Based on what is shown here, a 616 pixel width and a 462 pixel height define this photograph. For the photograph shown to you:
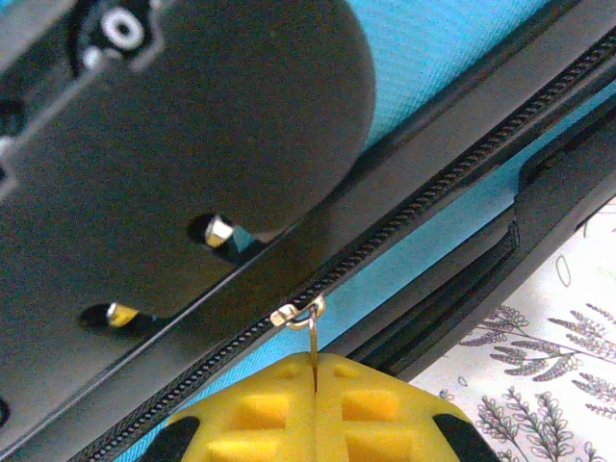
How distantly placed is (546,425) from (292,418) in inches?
4.44

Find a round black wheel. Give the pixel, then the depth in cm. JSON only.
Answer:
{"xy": [213, 107], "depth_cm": 4.7}

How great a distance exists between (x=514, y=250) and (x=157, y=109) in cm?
10.4

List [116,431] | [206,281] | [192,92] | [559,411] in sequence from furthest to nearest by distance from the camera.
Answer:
1. [559,411]
2. [116,431]
3. [206,281]
4. [192,92]

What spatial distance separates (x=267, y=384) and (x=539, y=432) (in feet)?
0.363

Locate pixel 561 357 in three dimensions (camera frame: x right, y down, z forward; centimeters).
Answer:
(9.1, 4.6, 13.5)

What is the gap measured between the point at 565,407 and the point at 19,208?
16.2cm

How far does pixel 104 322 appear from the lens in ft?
0.209

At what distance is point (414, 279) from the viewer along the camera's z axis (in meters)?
0.112

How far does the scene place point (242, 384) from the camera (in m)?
0.075

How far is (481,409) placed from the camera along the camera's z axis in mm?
140

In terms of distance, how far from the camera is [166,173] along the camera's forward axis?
5.0cm

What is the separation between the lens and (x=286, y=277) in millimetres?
76

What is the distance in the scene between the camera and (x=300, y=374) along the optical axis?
7.9 centimetres

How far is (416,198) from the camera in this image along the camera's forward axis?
0.264ft

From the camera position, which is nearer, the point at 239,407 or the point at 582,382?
the point at 239,407

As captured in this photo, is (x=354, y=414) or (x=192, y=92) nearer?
(x=192, y=92)

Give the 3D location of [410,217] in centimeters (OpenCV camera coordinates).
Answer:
(2.1, -0.3, 8.0)

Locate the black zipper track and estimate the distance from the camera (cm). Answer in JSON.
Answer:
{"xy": [433, 206], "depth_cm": 8.0}
